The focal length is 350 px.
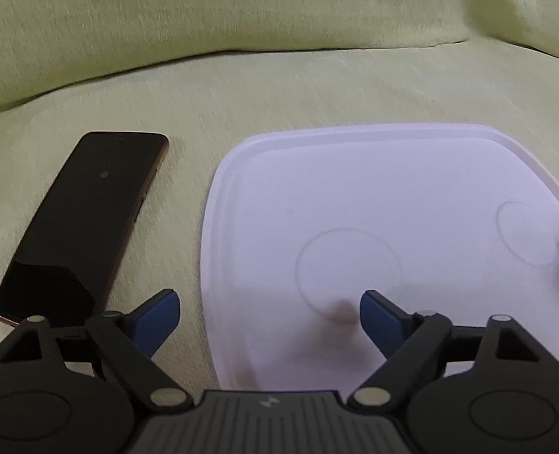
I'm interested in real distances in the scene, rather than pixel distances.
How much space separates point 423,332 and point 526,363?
1.22 inches

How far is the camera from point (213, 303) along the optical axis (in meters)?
0.168

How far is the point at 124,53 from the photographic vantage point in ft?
0.941

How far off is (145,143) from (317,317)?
16.9 centimetres

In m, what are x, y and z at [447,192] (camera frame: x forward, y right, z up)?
(0.217, 0.115, 0.022)

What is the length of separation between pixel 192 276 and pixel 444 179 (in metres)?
0.178

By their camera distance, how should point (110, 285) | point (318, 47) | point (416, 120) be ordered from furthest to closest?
point (318, 47), point (416, 120), point (110, 285)

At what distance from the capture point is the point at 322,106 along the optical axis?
0.276 meters

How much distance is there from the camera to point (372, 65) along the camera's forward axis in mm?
328

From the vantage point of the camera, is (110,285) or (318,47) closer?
(110,285)

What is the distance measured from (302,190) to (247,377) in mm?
117

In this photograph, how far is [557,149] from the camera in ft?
0.880

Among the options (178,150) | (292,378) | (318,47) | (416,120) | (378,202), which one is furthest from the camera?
(318,47)

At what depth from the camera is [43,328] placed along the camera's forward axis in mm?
77

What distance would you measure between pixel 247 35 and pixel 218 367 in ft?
1.004

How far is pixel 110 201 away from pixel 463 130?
0.272 m

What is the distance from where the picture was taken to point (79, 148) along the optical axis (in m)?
0.229

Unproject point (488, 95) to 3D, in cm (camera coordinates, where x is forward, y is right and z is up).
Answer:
(31.4, 23.3, 14.2)

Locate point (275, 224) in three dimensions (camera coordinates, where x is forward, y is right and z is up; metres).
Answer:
(0.199, -0.002, 0.001)

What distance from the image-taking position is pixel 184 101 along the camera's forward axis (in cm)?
27.5

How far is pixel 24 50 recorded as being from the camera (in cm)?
24.2

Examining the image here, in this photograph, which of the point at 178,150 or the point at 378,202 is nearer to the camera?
the point at 378,202

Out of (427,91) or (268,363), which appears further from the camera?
(427,91)
